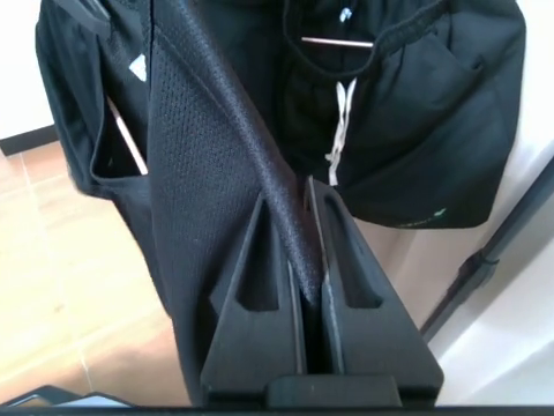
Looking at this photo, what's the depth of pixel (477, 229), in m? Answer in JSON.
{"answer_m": 0.700}
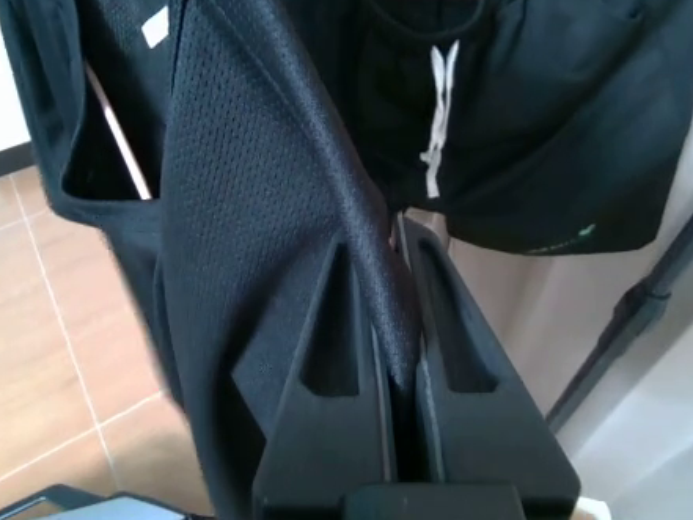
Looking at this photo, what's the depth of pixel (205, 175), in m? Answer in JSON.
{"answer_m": 0.132}
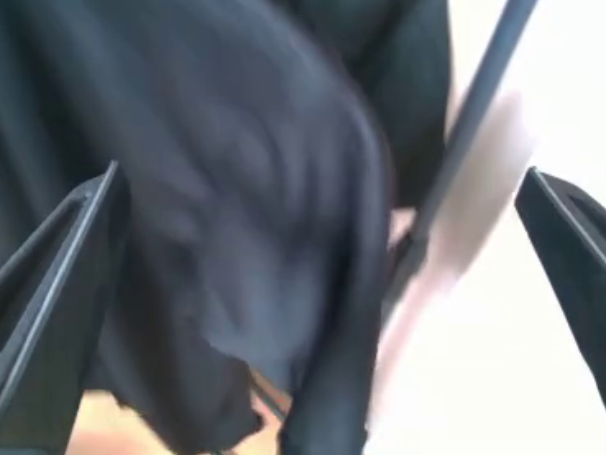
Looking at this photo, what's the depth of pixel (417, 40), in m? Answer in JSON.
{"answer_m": 0.563}
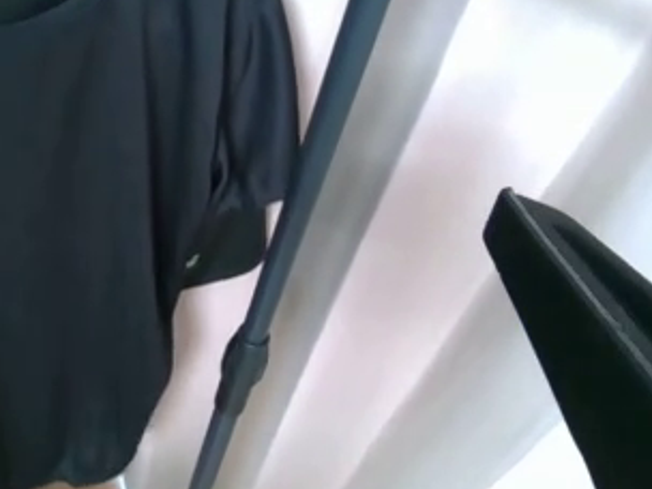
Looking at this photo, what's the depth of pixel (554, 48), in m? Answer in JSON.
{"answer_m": 0.500}
